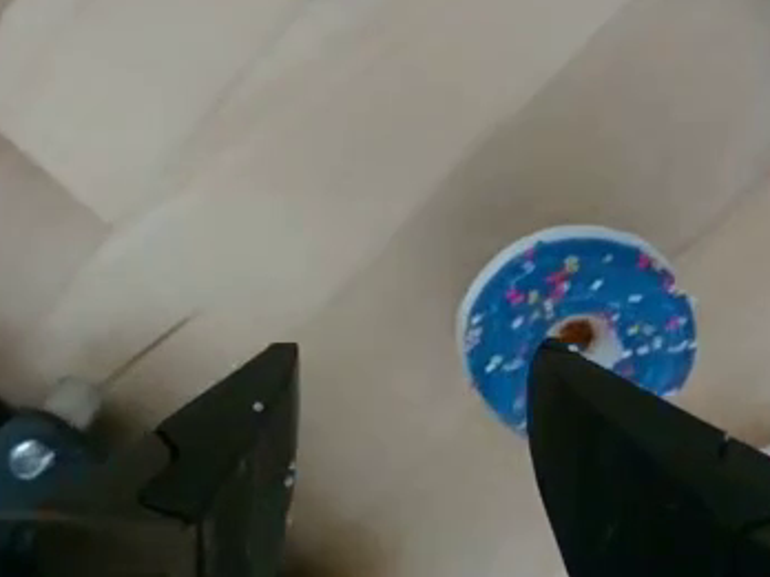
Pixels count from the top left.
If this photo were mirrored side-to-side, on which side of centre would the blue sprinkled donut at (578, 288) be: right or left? left
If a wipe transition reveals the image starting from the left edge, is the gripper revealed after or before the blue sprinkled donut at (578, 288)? before
